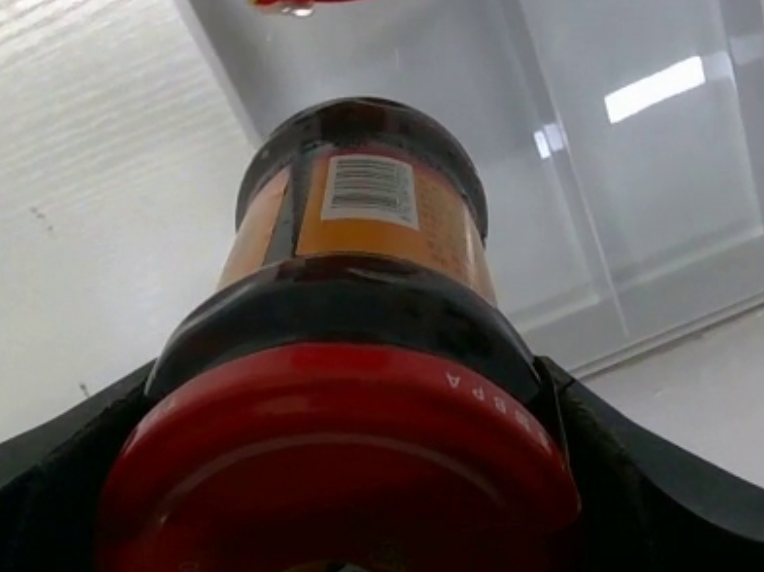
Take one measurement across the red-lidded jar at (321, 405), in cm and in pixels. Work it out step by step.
True size ≈ 5.8 cm
Opposite edges: (170, 343), (578, 511)
Apparent size = √((578 - 170)² + (511 - 343)²) = 441 px
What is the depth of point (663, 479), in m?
0.085
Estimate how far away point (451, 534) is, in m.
0.093
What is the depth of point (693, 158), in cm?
32.3
